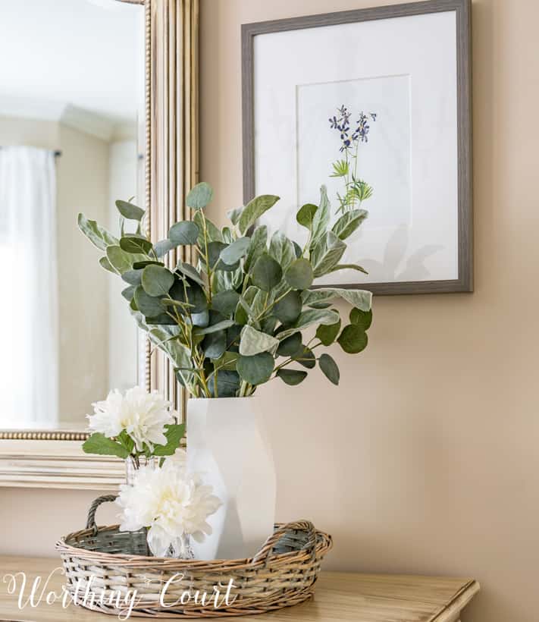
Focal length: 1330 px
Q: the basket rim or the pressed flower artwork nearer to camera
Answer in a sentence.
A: That's the basket rim.
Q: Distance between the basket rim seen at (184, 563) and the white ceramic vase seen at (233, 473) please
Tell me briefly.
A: Just about 0.6 feet.
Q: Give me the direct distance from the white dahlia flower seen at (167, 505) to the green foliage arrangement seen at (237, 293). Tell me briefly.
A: About 1.2 feet.
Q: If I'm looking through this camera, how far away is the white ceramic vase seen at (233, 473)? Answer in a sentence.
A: I'd estimate 6.9 feet.
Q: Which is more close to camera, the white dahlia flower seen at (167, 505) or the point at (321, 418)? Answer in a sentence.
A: That's the white dahlia flower seen at (167, 505).
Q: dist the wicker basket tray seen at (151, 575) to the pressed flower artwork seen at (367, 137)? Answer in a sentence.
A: That's roughly 2.8 feet.
